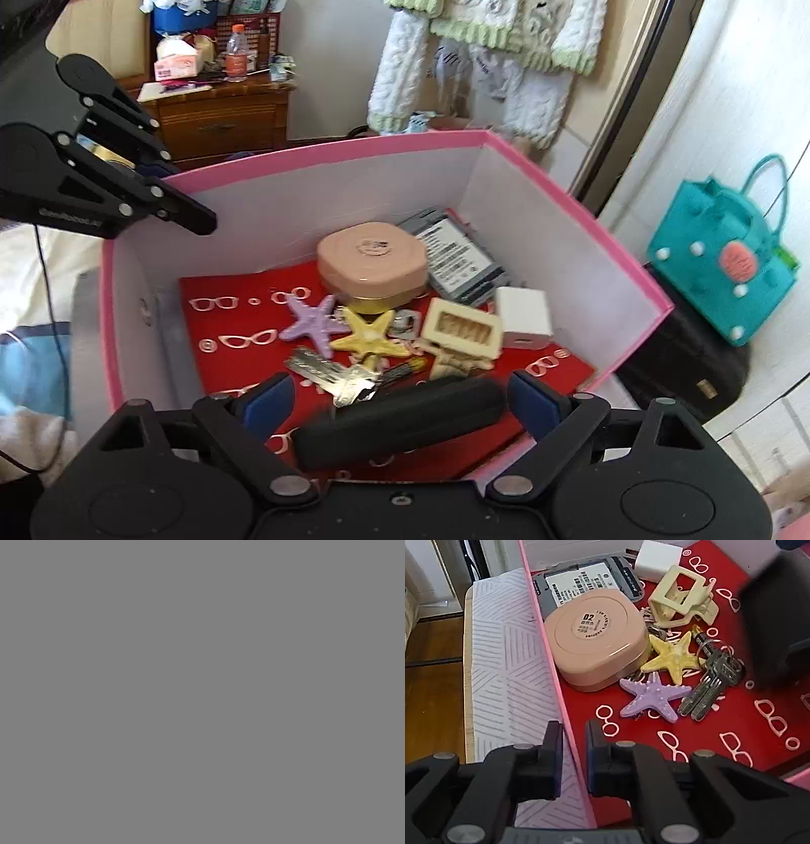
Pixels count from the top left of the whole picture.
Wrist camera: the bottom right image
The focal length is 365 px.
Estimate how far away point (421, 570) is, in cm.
123.6
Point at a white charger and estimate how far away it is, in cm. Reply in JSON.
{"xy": [658, 557], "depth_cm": 33.9}
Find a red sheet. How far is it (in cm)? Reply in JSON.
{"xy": [784, 728], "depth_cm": 21.1}
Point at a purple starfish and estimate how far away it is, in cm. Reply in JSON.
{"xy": [651, 697], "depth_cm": 24.8}
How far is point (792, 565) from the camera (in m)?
0.241
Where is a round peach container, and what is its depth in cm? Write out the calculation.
Position in the image: (597, 640)
Edges: (553, 658), (644, 619)
Apparent span = sqrt((644 - 553)**2 + (658 - 619)**2) = 99 px
Actual span ~ 7.2 cm
Depth = focal length * actual span / apparent span = 365 * 7.2 / 99 = 26.5 cm
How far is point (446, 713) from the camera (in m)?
1.093
